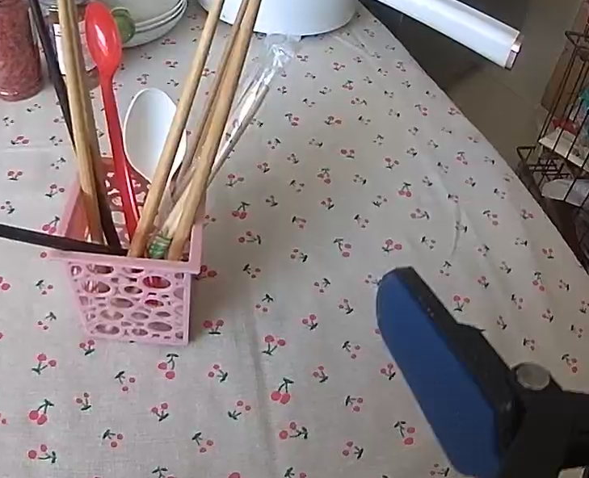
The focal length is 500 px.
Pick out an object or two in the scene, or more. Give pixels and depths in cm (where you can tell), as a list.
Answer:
- pink basket [136,292]: 26.1 cm
- cherry-print worktop [229,474]: 27.0 cm
- white spoon [150,127]: 26.1 cm
- red spoon [108,94]

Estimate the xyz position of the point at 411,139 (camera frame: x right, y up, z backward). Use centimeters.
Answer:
(11.8, 9.3, -47.9)

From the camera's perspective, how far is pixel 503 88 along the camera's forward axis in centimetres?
112.9

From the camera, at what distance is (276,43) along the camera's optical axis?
54.6cm

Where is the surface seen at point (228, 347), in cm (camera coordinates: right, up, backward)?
(-4.0, -7.2, -32.1)

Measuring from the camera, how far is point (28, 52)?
0.389m

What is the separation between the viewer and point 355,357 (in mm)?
331

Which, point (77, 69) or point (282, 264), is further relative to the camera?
point (282, 264)

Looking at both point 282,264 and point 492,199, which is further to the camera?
point 492,199

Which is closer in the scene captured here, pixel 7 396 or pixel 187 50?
pixel 7 396

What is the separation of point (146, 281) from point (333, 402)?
5.68 inches

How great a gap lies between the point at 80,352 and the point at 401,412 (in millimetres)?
211

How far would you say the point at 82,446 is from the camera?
0.260m

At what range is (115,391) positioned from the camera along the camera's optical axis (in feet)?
0.937

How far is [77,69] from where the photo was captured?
0.226 m

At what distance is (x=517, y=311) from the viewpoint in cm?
36.9

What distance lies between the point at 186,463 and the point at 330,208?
0.748 ft

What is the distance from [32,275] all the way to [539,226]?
429 millimetres
